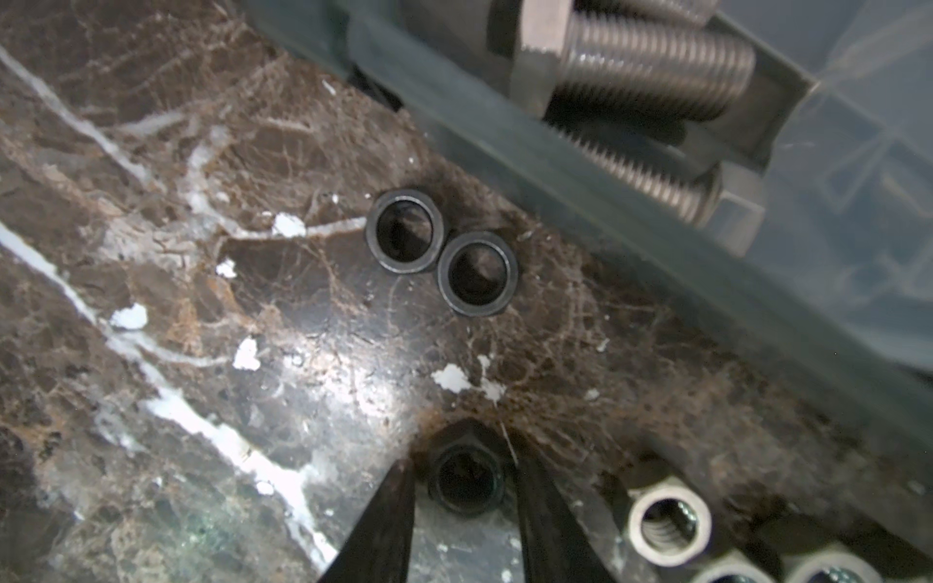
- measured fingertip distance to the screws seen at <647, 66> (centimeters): 10.5
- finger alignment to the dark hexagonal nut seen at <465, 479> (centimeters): right 0.1, down 0.3
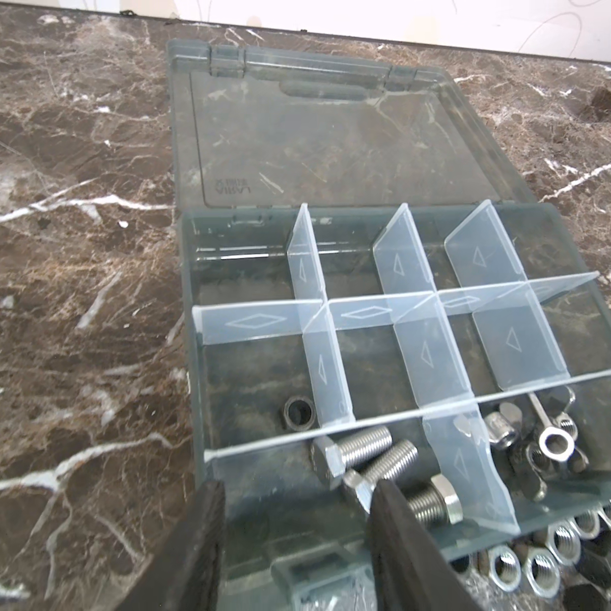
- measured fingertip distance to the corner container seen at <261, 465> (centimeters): 12.1
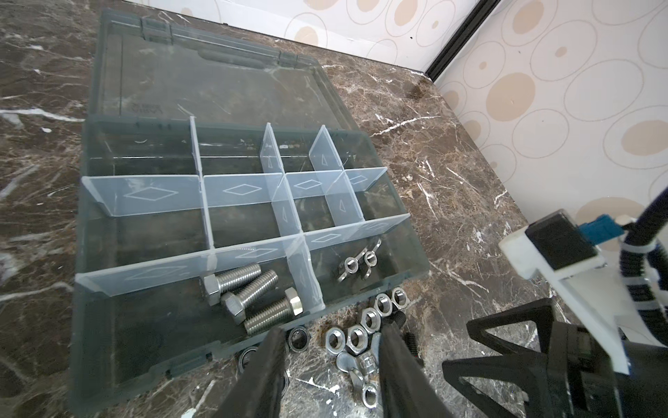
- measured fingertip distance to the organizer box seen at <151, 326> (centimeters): 17.0
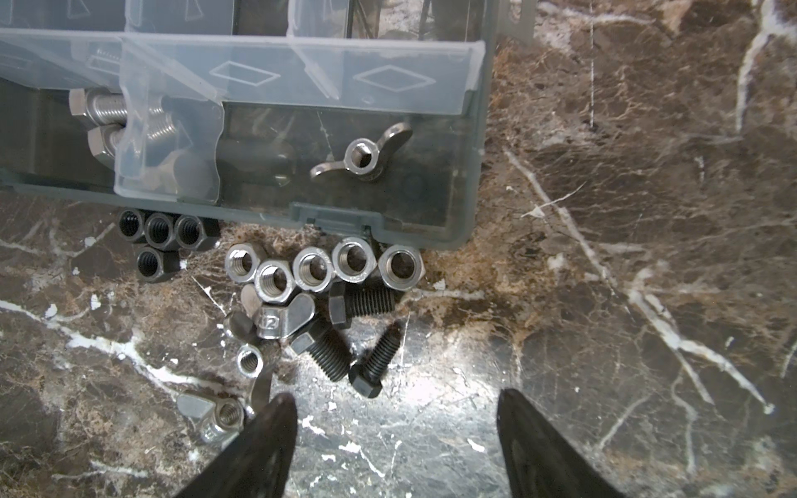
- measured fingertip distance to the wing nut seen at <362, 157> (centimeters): 11.1
